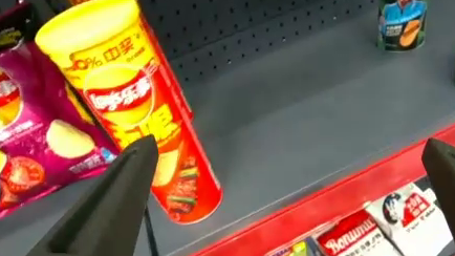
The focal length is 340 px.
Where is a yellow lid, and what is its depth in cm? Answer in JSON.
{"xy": [84, 26], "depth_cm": 21.9}
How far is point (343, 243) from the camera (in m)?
0.705
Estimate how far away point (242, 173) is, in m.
0.383
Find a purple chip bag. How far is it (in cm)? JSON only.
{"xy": [5, 91], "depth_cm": 38.7}
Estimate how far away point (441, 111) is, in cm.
38.0
